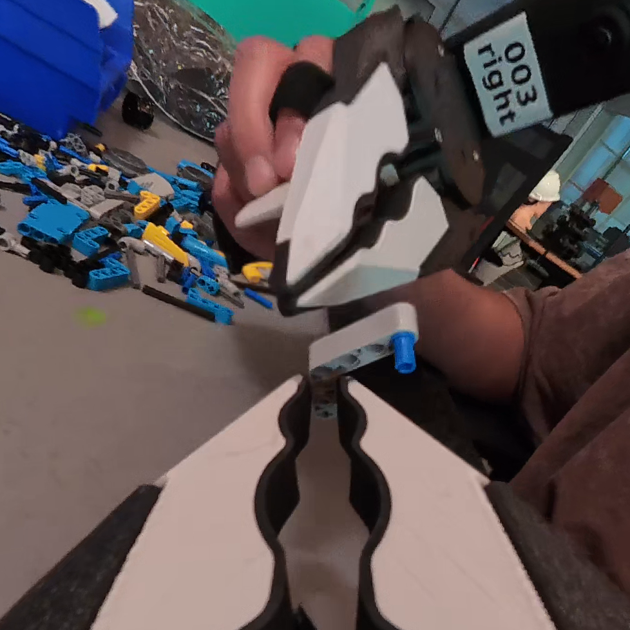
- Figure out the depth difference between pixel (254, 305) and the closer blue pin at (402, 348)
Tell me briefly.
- 288 millimeters, approximately.
